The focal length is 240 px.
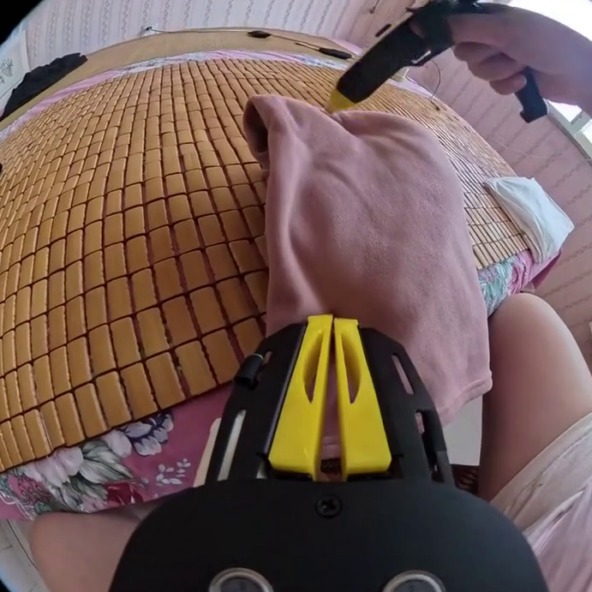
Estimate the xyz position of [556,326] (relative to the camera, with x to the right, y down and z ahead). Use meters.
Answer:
(0.410, 0.040, 0.234)

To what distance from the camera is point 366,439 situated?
0.061 m

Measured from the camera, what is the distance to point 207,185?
0.279 metres

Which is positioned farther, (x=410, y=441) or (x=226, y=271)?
(x=226, y=271)

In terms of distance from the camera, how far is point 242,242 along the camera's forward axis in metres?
0.250

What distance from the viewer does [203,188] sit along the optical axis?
27.5 cm

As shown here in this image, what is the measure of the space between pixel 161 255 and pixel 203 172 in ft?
0.441

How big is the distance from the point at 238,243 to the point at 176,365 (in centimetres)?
13.2

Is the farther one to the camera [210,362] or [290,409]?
[210,362]

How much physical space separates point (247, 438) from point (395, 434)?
45 mm

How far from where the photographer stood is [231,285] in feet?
0.741

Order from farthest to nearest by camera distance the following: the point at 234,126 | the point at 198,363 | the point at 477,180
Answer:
the point at 477,180 → the point at 234,126 → the point at 198,363

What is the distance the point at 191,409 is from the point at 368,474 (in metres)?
0.167

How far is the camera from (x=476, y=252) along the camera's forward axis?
0.340 m

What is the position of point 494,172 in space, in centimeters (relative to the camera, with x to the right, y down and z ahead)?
(68.0, -46.7, 60.8)

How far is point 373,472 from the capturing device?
5.3 centimetres

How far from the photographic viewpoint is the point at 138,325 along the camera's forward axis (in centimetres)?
19.4

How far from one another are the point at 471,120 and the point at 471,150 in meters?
1.146

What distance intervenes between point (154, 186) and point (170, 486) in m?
0.320

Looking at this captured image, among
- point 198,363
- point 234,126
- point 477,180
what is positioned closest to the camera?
point 198,363

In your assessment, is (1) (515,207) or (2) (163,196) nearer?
(2) (163,196)

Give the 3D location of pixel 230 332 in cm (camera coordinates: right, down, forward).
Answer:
(-5.8, 3.1, 20.7)

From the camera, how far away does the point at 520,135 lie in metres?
0.934
